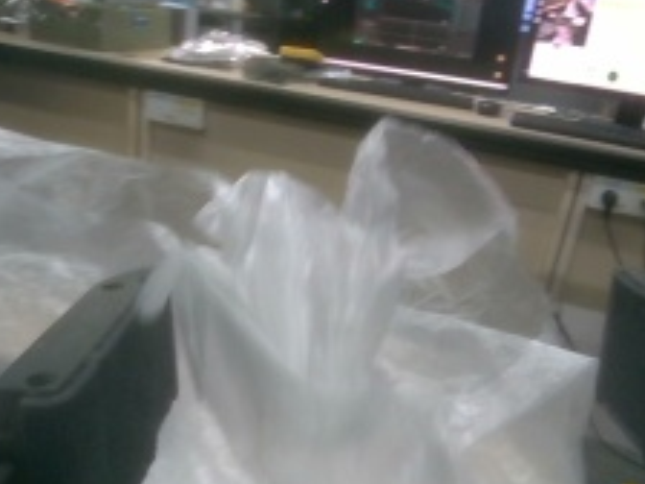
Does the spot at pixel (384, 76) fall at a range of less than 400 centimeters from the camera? yep
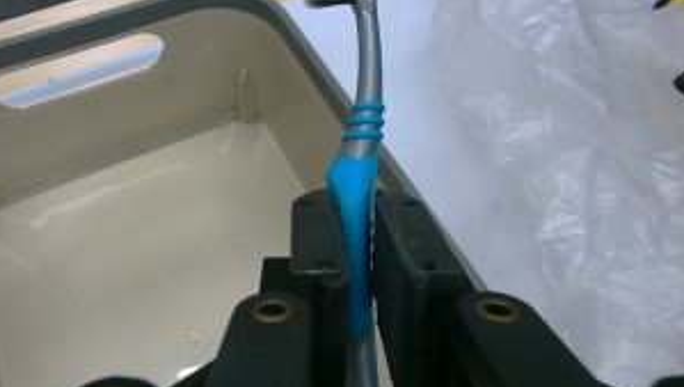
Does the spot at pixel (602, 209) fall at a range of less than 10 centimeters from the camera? nope
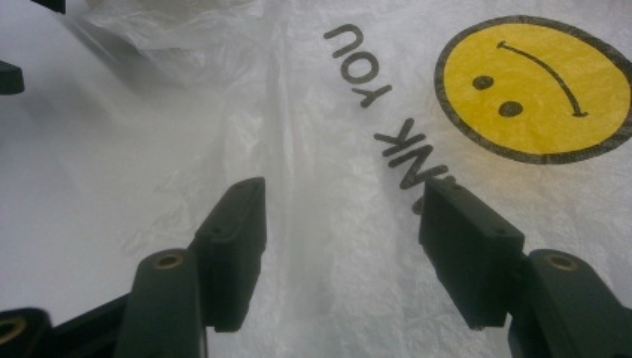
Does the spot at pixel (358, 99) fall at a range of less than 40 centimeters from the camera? yep
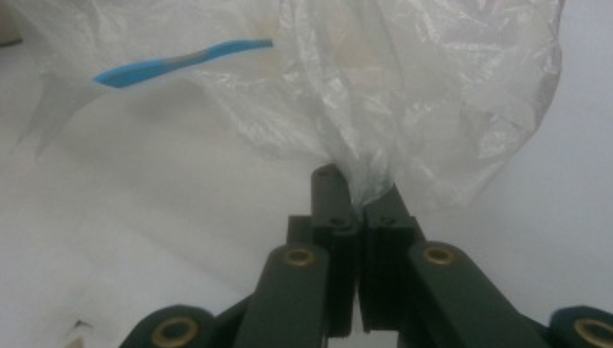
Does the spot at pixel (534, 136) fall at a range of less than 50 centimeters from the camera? yep
